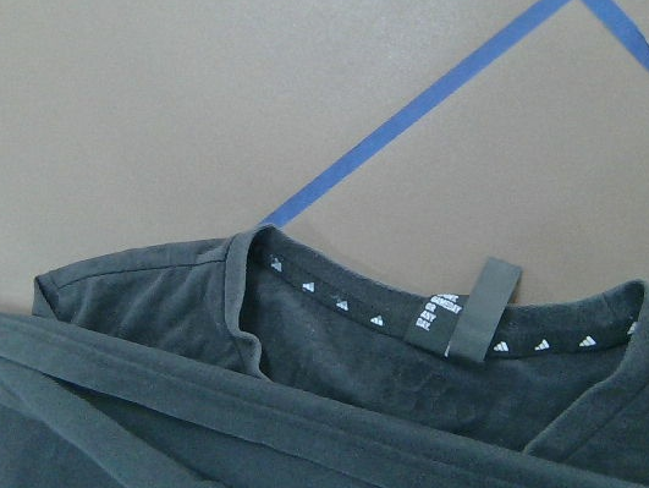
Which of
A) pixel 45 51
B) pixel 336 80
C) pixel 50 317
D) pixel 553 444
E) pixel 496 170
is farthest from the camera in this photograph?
pixel 45 51

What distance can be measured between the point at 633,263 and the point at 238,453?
210 millimetres

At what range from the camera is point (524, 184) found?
27.3cm

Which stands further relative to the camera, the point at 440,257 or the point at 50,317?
the point at 50,317

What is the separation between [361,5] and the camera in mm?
307

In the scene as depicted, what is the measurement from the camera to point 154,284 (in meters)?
0.32

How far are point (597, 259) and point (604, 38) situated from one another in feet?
0.34

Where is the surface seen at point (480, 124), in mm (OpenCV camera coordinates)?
(77, -59, 282)

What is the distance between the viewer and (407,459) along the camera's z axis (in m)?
0.26

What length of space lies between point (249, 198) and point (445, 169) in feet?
0.35

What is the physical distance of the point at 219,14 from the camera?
13.03 inches

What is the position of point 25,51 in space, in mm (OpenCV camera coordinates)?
(-195, -125, 367)

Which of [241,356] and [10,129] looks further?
[10,129]

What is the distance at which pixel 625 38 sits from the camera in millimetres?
268

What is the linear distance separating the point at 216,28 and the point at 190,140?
67mm

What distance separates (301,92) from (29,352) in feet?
0.68

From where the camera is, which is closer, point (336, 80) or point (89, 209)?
point (336, 80)

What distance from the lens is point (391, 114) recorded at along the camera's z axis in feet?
0.97

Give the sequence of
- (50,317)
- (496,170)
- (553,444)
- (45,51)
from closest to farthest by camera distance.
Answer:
1. (553,444)
2. (496,170)
3. (50,317)
4. (45,51)

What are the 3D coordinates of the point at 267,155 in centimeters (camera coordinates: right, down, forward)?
(-3.2, -4.8, 31.2)

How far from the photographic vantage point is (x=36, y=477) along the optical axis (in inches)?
12.19

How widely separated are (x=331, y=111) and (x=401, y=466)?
182 millimetres

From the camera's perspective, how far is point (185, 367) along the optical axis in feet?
0.95
